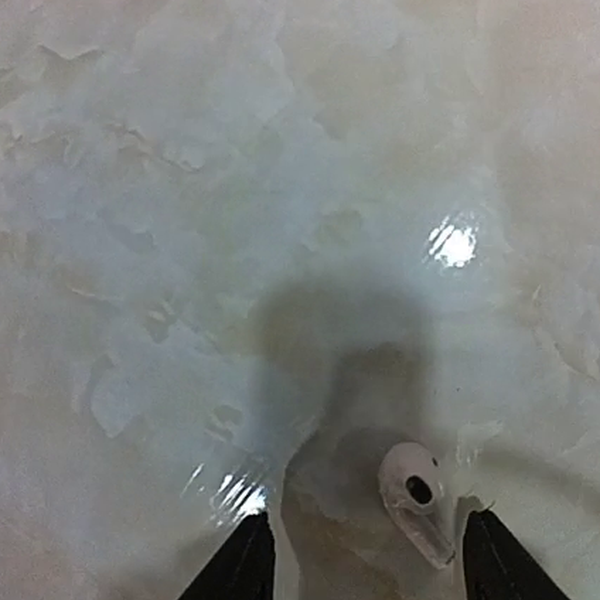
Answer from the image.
(1) How much approach distance remains between the fingertips and the white earbud near (412, 488)?
Solution: 0.9cm
(2) Compute the x-y correction (end-effector frame, no approach) needed to point the gripper at the white earbud near (412, 488).
Solution: Right: 1.0cm, up: 0.6cm
